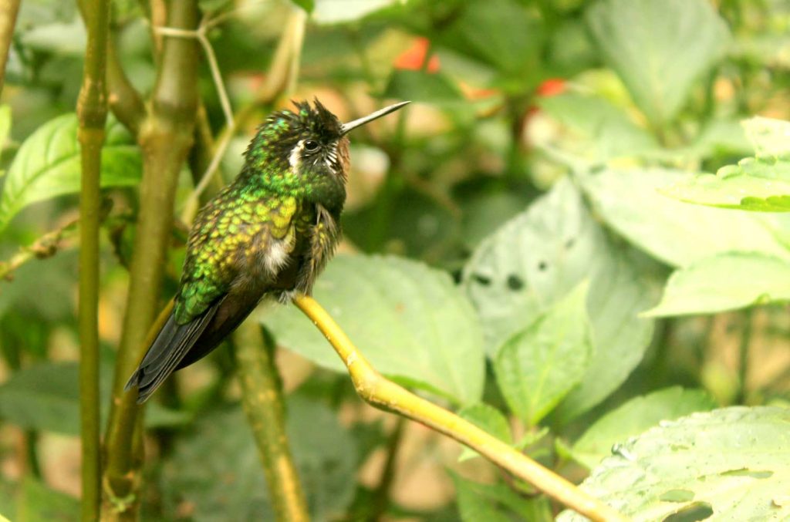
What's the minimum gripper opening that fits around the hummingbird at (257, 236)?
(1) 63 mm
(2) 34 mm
2
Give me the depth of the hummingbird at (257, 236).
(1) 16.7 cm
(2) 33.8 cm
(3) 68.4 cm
2
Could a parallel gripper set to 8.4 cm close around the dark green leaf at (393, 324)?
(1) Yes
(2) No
1
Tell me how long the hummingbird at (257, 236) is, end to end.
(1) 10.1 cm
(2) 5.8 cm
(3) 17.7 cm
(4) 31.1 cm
1
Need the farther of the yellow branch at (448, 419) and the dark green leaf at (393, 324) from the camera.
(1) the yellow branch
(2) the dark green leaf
2
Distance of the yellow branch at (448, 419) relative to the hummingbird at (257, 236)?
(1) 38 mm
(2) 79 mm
2
